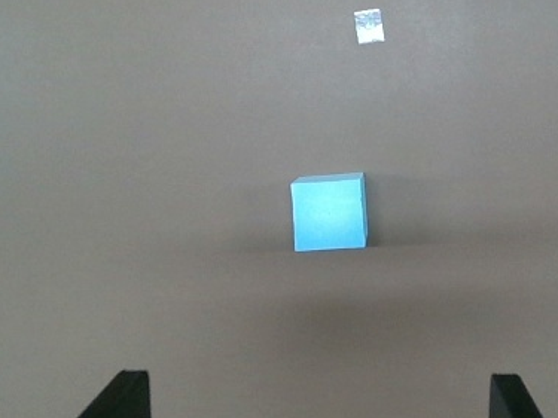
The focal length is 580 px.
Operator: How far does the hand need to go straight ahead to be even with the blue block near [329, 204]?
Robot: ~327 mm
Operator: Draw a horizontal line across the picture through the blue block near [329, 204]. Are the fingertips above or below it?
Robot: Below
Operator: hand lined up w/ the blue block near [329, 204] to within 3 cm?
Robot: Yes
